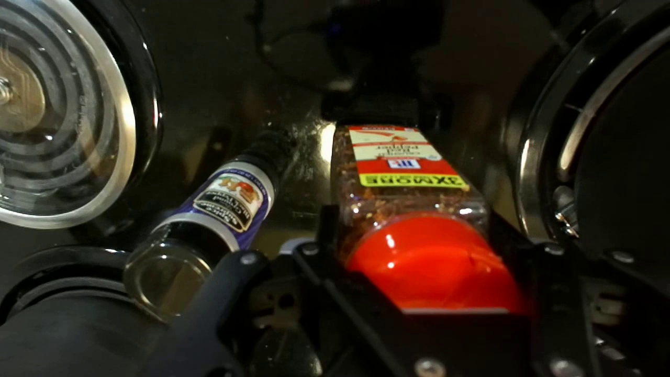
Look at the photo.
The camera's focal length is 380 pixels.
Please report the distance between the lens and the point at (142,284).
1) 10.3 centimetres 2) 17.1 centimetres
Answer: 2
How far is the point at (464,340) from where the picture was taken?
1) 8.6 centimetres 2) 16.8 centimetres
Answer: 1
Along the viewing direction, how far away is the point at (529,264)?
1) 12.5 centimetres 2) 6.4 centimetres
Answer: 1
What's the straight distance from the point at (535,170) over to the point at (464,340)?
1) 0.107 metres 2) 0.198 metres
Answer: 2
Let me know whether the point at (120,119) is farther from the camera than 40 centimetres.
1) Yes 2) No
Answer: 2
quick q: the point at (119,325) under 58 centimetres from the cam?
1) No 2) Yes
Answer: 2
